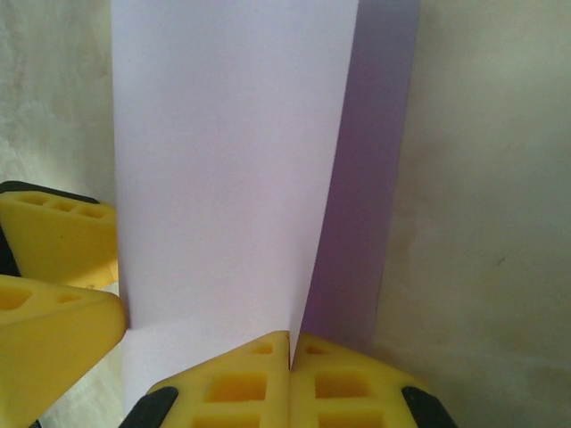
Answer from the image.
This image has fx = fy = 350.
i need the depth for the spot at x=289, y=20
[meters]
0.081 m from the camera.
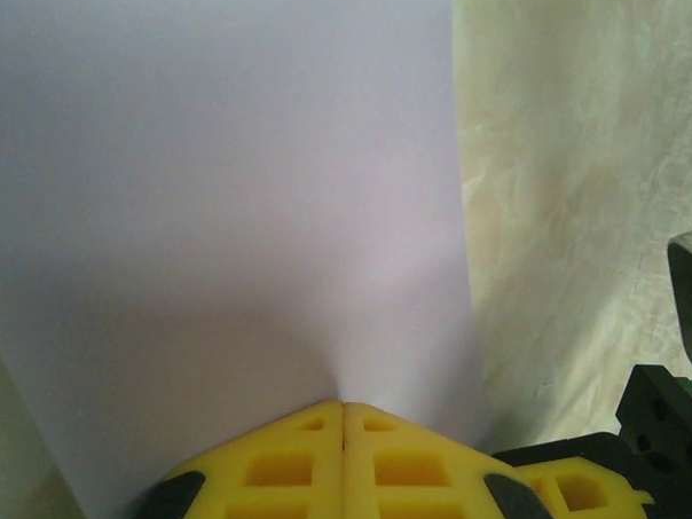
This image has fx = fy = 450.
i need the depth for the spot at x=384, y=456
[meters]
0.071 m from the camera.
